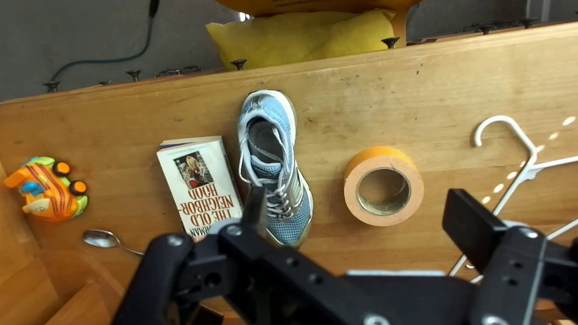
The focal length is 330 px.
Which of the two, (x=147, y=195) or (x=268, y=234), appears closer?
(x=268, y=234)

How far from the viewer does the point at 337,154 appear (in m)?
0.539

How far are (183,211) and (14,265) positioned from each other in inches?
14.50

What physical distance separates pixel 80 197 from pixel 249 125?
14.74 inches

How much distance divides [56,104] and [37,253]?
321mm

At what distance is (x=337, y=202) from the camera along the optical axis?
0.568 metres

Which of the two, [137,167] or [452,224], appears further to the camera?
[137,167]

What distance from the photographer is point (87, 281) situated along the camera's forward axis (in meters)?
0.677

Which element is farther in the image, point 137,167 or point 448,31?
point 448,31

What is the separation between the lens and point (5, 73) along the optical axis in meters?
1.343

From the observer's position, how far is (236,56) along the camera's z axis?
73.6cm

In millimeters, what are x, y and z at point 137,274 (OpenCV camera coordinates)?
(-43, 31, 93)

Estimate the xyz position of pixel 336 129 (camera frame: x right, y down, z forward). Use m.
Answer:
(0.072, -0.054, 0.525)

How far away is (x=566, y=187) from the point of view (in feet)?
1.691

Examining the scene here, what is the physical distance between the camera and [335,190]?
1.843ft

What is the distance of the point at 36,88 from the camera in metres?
1.348

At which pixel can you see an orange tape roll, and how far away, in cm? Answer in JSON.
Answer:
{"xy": [383, 158], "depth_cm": 48.5}

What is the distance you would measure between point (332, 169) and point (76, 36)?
1.236 metres
